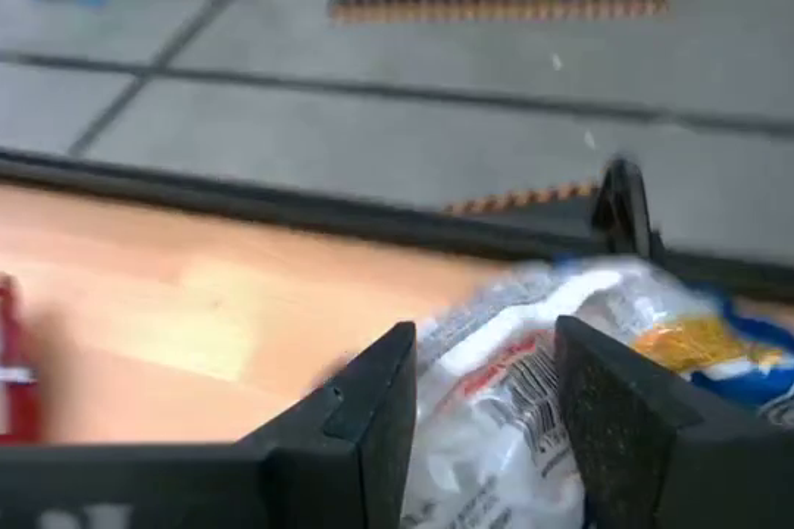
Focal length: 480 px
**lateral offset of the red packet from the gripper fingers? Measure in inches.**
left 8.6

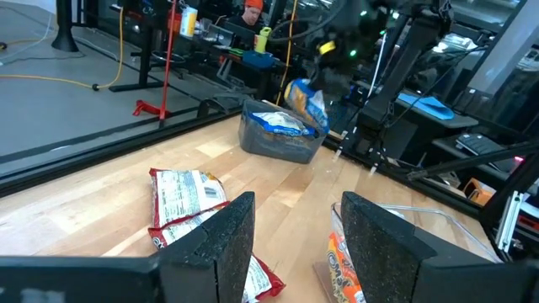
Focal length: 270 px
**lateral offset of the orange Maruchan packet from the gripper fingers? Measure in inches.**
right 2.7

